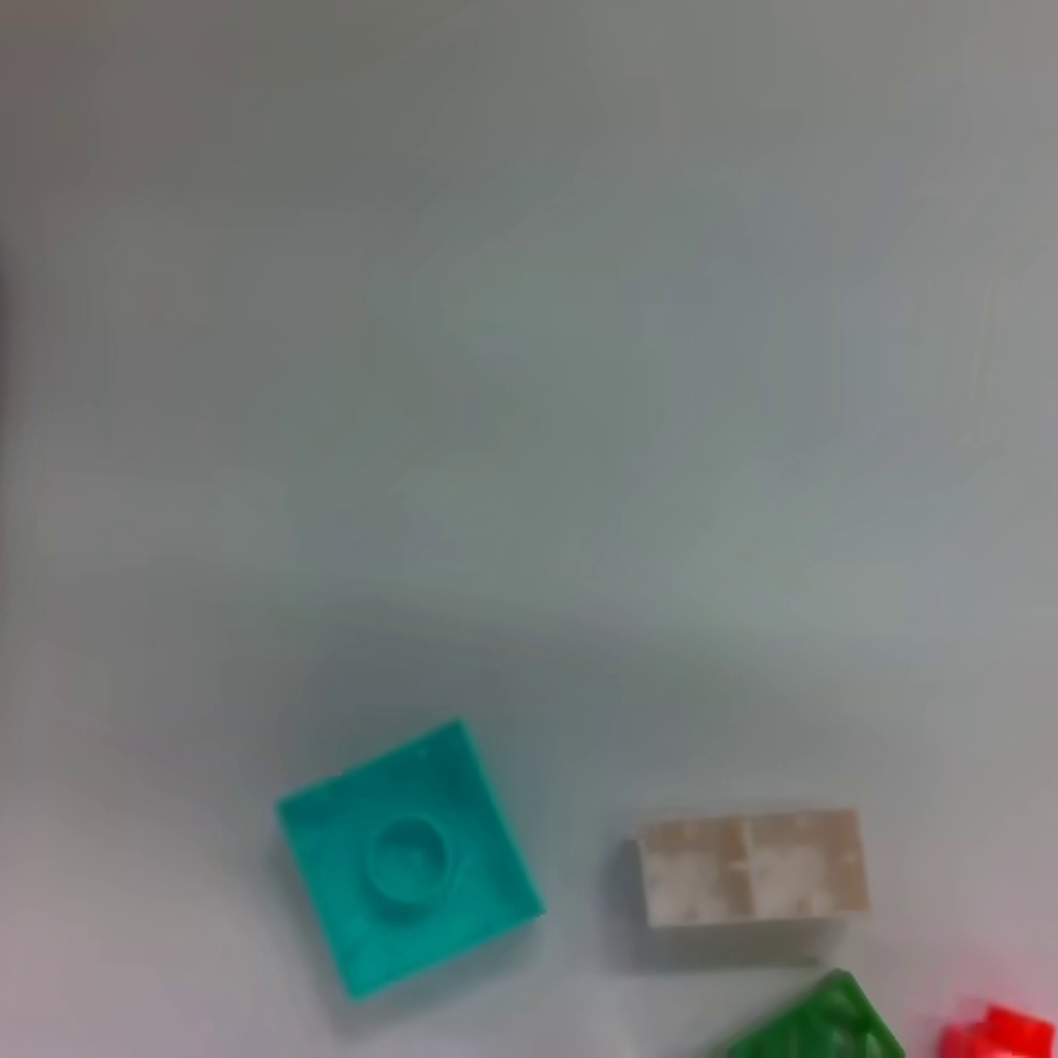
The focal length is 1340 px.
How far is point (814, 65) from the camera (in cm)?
23.1
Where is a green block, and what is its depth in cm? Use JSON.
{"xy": [832, 1023], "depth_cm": 19.1}
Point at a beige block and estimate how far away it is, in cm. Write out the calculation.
Position in the image: (774, 865)
Opposite edges: (643, 875), (863, 860)
Apparent size = sqrt((863 - 643)^2 + (875 - 860)^2) = 221 px
True size ≈ 3.1 cm
Distance from the camera = focal length * true size / apparent size = 1340 * 3.1 / 221 = 18.8 cm
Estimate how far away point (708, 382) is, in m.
0.22
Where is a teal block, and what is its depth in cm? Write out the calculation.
Position in the image: (411, 869)
Opposite edges: (313, 902), (502, 816)
Apparent size = sqrt((502 - 313)^2 + (902 - 816)^2) = 208 px
True size ≈ 3.1 cm
Distance from the camera = focal length * true size / apparent size = 1340 * 3.1 / 208 = 20.0 cm
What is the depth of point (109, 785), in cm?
21.8
